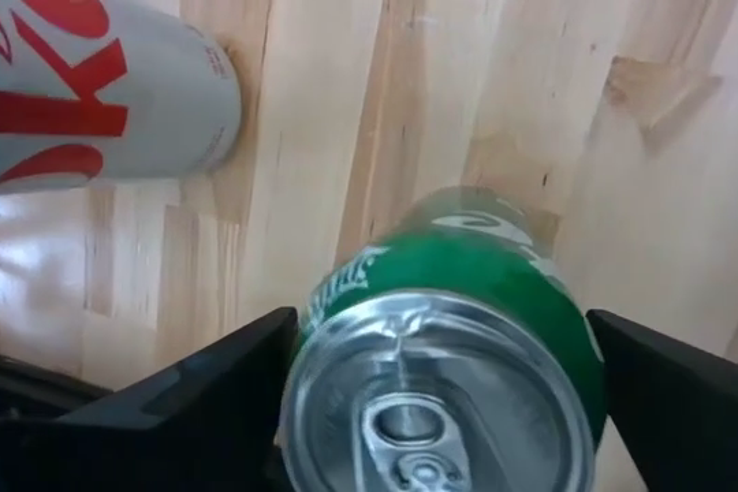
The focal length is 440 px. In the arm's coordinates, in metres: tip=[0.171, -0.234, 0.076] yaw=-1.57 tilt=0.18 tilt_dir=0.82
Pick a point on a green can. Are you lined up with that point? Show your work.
Green can: at (442, 358)
Going straight down, the gripper lands at: (442, 327)
Offset right in the picture ≈ 0.001 m
Offset up in the picture ≈ 0.009 m (as if seen from straight overhead; perspective puts the point's pixel below the landing spot)
Picture right, in the arm's axes = (cos(yaw), sin(yaw)) = (cos(-1.57), sin(-1.57)) = (0.001, -1.000)
Picture up, in the arm's axes = (-sin(yaw), cos(yaw)) = (1.000, 0.001)
Move = offset right × picture right + offset up × picture up = 0.001 × (0.001, -1.000) + 0.009 × (1.000, 0.001) = (0.009, -0.001) m
Target = tip + move = (0.171, -0.234) + (0.009, -0.001) = (0.180, -0.235) m
Length of the move = √(0.009² + (-0.001)²) = 0.009 m
Lined up (within 0.02 m)? 0.009 < 0.02, so yes
